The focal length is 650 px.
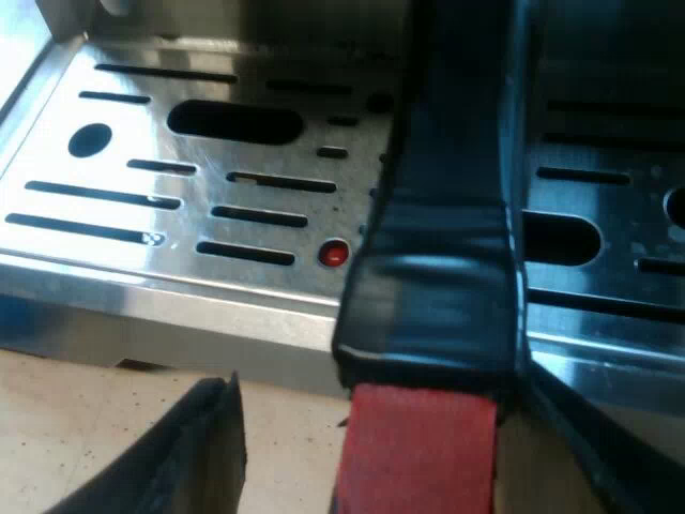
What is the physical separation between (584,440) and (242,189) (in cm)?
17.3

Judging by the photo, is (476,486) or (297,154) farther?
(297,154)

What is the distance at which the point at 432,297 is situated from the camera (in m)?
0.092

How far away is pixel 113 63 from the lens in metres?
0.282

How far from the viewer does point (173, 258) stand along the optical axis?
0.749 ft

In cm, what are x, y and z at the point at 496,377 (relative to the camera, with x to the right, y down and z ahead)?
(1.9, 1.4, 8.6)

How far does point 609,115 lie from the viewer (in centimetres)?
23.3

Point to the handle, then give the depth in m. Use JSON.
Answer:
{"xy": [445, 214], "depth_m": 0.100}

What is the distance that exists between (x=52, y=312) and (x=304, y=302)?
0.095m

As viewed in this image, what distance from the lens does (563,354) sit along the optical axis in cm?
19.1

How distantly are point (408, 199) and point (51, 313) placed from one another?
0.591 feet

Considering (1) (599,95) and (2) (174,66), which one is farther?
(2) (174,66)

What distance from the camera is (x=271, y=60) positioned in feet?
0.888

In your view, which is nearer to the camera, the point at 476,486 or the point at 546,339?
the point at 476,486

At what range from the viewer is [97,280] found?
0.230m

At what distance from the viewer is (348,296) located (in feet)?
0.312

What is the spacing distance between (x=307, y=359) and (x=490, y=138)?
127 mm

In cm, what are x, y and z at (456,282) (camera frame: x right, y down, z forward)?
(1.5, 0.2, 9.3)
